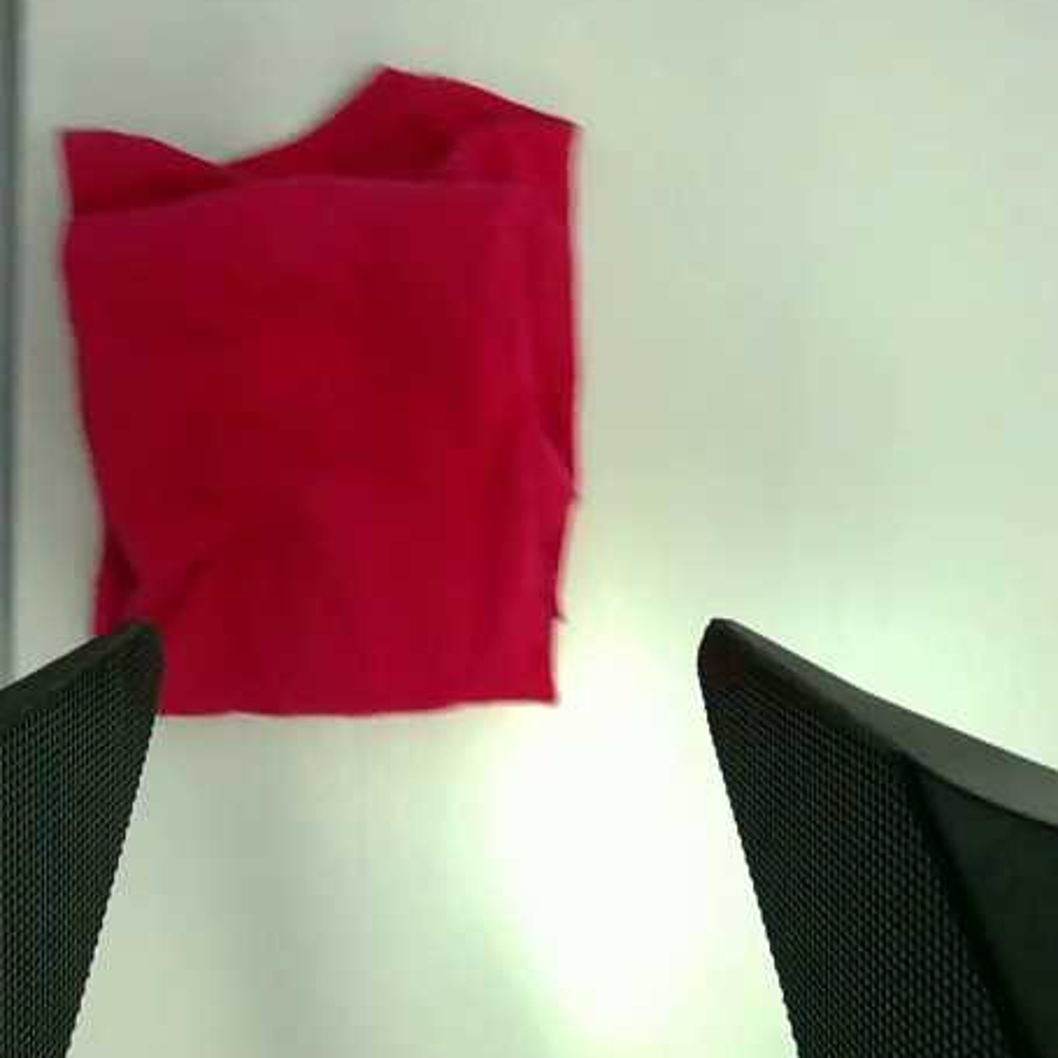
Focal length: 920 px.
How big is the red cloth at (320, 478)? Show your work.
Real size: about 22.7 cm
Edges: (317, 129), (323, 710)
Apparent size = sqrt((323 - 317)^2 + (710 - 129)^2) = 581 px
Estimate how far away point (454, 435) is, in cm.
33.8
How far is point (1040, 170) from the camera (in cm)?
37.7
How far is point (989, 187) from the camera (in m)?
0.376
